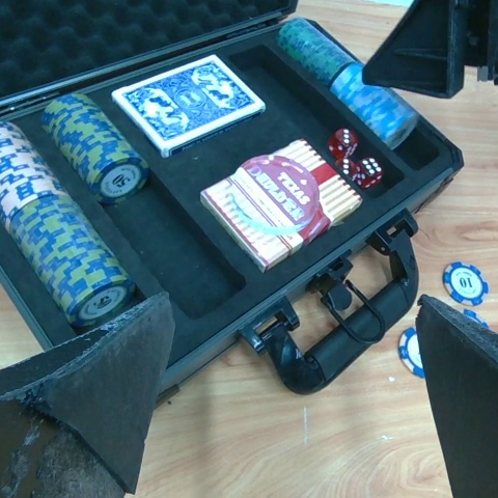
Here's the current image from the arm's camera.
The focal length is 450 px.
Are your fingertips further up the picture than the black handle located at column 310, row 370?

Yes.

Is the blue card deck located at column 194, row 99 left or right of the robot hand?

Pretty sure it's left.

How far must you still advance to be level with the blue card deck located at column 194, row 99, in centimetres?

21.3 cm along the approach axis.

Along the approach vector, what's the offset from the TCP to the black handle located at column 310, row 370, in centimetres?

Close to 3.9 cm.

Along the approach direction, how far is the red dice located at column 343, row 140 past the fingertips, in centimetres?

Roughly 21.3 cm.

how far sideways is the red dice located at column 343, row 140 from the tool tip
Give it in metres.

Maybe 0.037 m to the right.

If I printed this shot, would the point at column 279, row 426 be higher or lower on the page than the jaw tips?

In the shot, the point at column 279, row 426 appears lower than the jaw tips.

